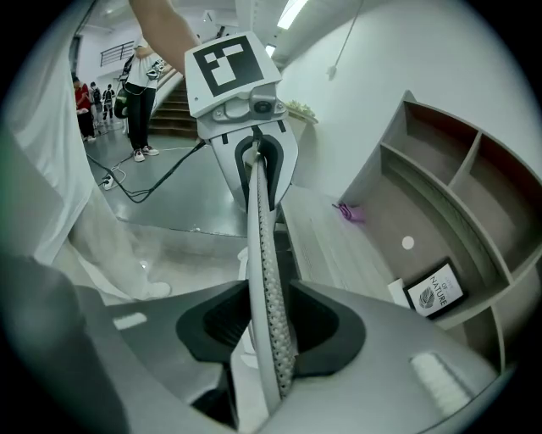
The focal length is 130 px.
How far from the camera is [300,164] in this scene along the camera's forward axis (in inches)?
51.51

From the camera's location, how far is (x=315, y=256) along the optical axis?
0.33 meters

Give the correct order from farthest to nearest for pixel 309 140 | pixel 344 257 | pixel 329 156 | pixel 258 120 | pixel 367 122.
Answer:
pixel 309 140
pixel 329 156
pixel 367 122
pixel 344 257
pixel 258 120

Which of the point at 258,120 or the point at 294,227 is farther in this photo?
the point at 294,227

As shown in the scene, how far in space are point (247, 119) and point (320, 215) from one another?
43.8 centimetres

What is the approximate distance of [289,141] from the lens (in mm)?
134

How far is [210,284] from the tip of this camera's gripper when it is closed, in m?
0.92

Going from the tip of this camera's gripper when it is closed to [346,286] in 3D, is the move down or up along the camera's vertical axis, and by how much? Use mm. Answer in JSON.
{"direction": "down", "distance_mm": 133}

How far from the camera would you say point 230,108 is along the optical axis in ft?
0.35

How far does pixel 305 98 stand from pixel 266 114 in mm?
1898

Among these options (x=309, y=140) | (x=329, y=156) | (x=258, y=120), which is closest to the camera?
(x=258, y=120)

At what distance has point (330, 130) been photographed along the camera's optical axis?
86.2 centimetres

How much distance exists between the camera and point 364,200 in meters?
0.57

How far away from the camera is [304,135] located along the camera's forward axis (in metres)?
1.26

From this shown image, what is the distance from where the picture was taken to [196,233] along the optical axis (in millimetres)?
774

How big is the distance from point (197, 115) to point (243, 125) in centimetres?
5.0

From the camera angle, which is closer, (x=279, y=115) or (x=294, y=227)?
(x=279, y=115)

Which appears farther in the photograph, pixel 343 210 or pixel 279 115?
pixel 343 210

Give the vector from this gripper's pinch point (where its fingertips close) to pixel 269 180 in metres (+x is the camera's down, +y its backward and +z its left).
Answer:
(-0.098, -0.049, -0.005)

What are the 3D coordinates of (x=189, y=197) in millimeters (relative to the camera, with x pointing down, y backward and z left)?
(-165, -968, 687)

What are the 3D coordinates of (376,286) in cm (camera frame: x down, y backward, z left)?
(22.6, -31.2, -33.9)

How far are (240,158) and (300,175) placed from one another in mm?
1263

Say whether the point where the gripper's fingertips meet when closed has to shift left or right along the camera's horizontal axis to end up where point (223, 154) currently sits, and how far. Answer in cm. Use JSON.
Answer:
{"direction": "left", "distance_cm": 4.5}

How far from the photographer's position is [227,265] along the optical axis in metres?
0.94

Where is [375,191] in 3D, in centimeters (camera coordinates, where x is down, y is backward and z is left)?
(-12.4, -51.5, -50.7)

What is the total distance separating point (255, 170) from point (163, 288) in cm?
101.6

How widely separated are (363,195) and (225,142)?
2.245ft
